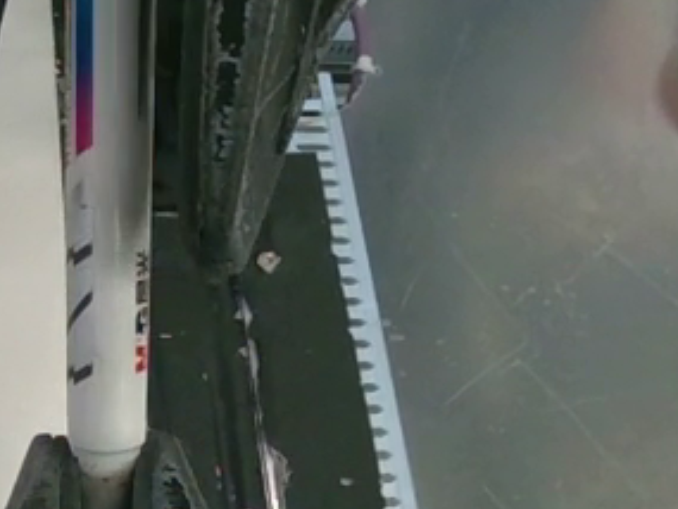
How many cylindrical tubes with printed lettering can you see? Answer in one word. One
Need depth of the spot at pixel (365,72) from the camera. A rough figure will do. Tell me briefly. Somewhere near 57cm.
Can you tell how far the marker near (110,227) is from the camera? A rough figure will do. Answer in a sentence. It's about 12cm away.
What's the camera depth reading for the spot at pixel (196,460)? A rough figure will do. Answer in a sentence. I'd estimate 45cm.
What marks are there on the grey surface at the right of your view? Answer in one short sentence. It has thin, pale scratches and small specks.
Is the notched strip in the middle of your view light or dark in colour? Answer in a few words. Light in colour
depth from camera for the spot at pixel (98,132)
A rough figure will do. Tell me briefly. About 12cm.
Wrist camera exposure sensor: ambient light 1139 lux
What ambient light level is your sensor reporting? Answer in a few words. 1139 lux
